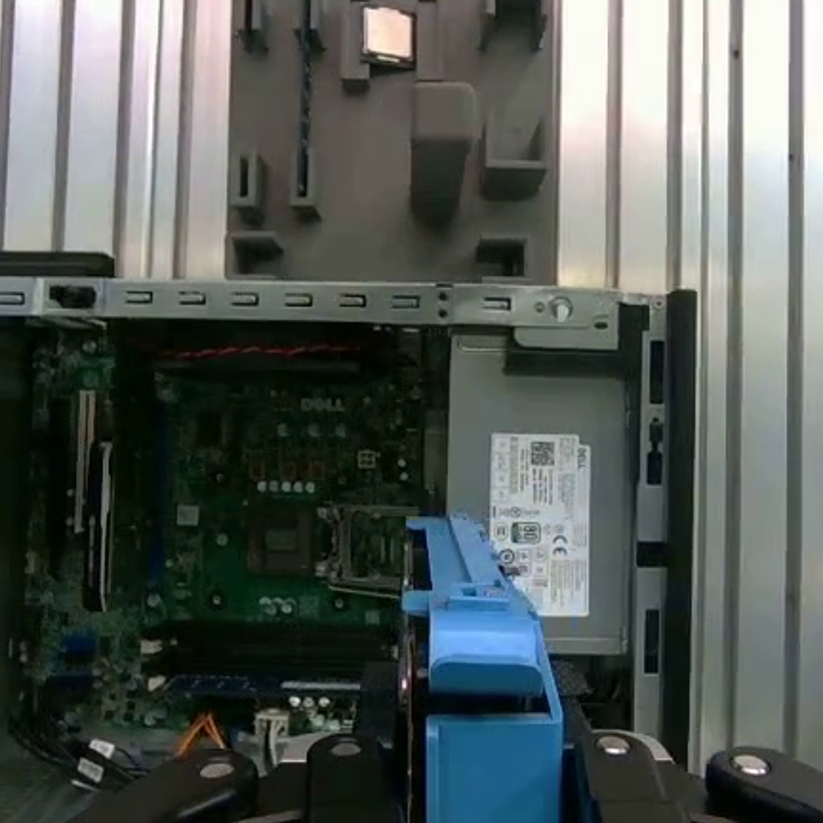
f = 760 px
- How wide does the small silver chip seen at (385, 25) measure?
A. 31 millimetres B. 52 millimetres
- A
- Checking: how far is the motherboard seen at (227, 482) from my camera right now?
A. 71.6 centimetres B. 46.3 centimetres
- B
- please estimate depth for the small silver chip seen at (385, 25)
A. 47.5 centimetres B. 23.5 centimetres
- A
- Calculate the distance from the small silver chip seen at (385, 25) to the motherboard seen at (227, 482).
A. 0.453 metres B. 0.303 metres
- B
